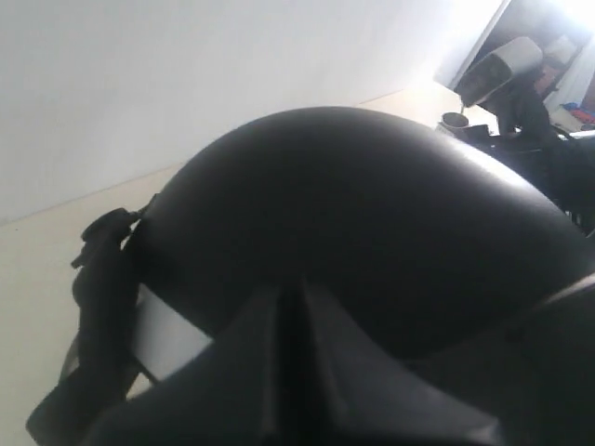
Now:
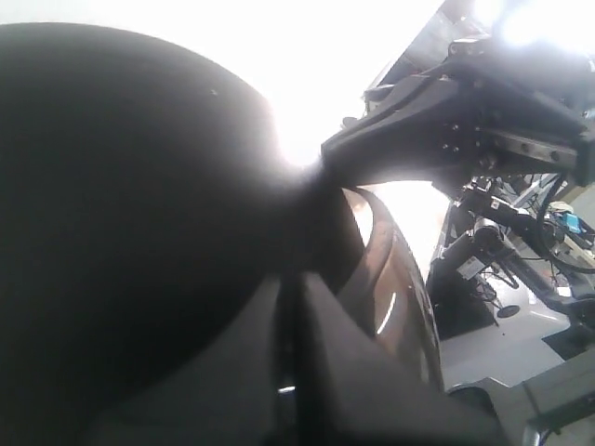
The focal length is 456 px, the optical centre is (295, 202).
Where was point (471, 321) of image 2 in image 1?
out of view
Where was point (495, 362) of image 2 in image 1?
out of view
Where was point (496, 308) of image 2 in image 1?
out of view
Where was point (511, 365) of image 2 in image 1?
out of view
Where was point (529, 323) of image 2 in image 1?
out of view
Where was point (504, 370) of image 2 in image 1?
out of view
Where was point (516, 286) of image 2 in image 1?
out of view
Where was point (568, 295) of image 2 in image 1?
out of view
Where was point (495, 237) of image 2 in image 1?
out of view
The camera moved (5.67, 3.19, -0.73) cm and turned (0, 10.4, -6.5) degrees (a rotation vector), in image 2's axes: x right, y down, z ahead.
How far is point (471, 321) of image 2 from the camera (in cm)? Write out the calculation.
In image 1: out of view, so can't triangulate
Estimated depth ≈ 129.6 cm
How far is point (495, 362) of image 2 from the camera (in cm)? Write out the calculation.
In image 1: out of view, so can't triangulate
Estimated depth ≈ 117.8 cm
